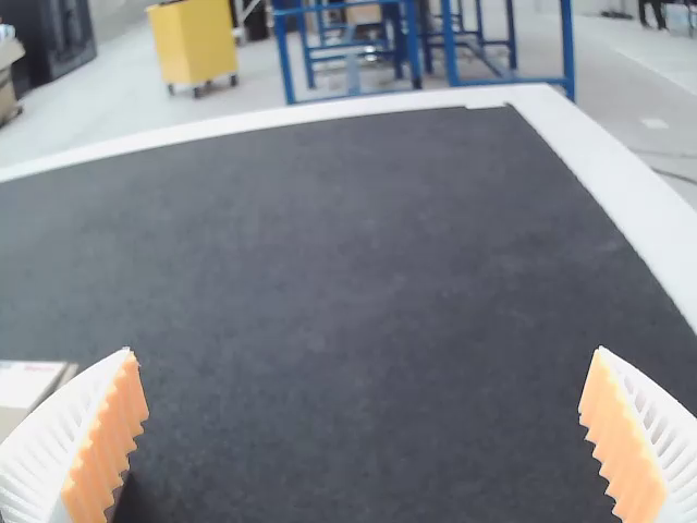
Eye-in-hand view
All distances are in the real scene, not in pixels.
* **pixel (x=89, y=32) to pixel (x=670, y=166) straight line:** 7124 millimeters
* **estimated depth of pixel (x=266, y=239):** 600 millimeters
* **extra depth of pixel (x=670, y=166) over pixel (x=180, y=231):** 1921 millimeters
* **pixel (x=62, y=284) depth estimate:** 573 millimeters
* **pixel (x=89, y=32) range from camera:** 6668 millimeters
